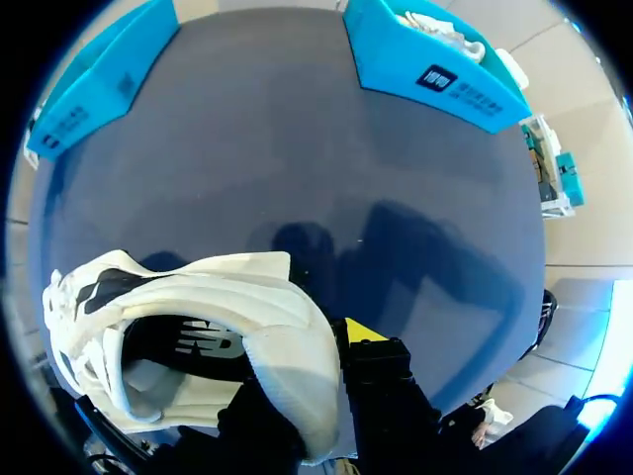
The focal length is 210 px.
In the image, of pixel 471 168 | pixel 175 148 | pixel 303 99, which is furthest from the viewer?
pixel 471 168

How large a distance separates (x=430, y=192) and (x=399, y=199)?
0.06 meters

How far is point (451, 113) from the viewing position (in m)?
0.30

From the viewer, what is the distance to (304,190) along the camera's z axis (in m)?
0.24

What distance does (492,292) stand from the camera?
31.7cm

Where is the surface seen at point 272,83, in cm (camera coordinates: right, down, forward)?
(-8.5, -23.4, 23.0)

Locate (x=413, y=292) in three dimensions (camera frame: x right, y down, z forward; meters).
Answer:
(0.116, 0.068, 0.268)

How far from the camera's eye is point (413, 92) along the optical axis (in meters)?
0.26

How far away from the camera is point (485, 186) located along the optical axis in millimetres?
319

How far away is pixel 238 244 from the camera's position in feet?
0.72

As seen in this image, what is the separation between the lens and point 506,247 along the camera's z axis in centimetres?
33.4

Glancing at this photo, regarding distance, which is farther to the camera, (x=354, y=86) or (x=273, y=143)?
(x=354, y=86)

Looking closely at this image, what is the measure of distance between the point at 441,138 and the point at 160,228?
44.9 centimetres

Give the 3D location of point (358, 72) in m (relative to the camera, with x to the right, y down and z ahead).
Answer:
(0.047, -0.285, 0.260)

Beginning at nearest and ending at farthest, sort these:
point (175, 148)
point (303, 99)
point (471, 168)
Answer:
point (175, 148) → point (303, 99) → point (471, 168)

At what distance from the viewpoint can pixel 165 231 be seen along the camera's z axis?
195 mm

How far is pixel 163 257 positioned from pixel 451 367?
19.21 inches

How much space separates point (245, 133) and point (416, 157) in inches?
9.64

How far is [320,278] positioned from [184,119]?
292 mm

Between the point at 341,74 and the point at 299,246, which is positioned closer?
the point at 299,246

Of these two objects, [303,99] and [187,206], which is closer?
[187,206]

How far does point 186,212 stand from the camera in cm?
20.3

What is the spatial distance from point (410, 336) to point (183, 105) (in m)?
0.48
